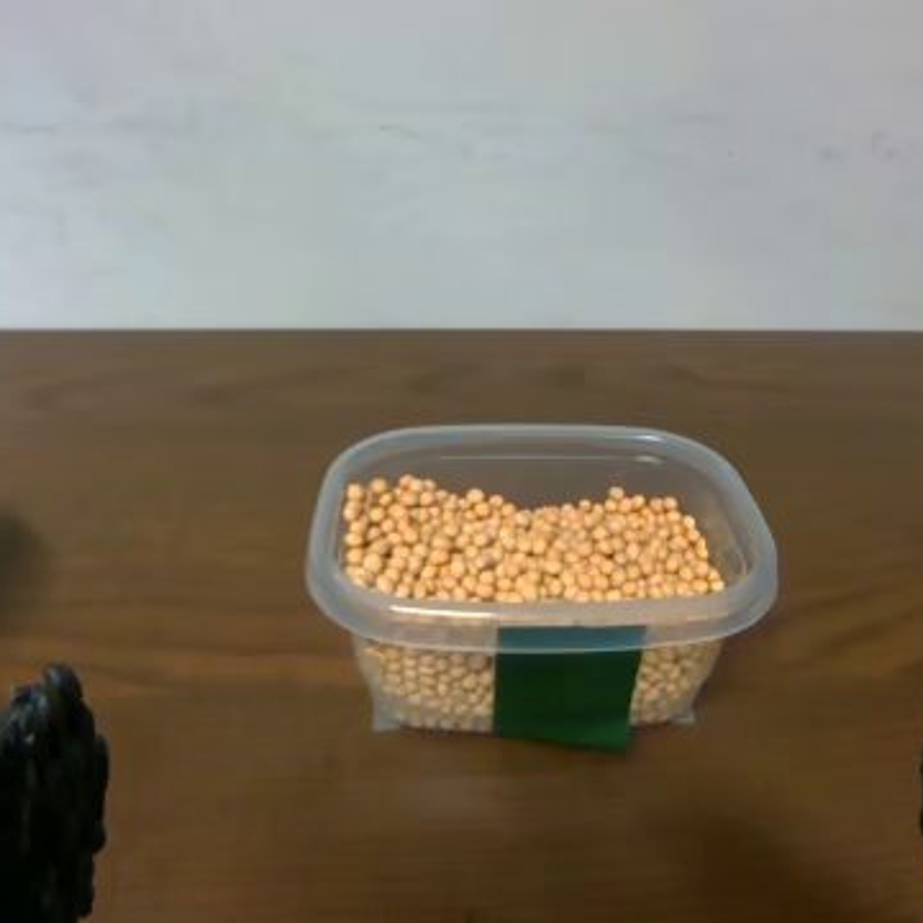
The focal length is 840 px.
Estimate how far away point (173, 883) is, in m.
0.250
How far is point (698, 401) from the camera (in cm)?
53.6
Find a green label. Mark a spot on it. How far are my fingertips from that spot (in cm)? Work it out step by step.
Where the fingertips would meet: pixel (492, 763), depth ≈ 9.5 cm
Green label: pixel (562, 690), depth ≈ 27.2 cm
Forward = object depth - fingertip depth = 27.2 - 9.5 = 17.7 cm
Right of the fingertips ≈ 2.2 cm
Down from the fingertips ≈ 4.2 cm
Total distance = √(forward² + right² + down²) = √(17.7² + 2.2² + 4.2²) = 18.3 cm
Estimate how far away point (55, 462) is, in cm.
45.1
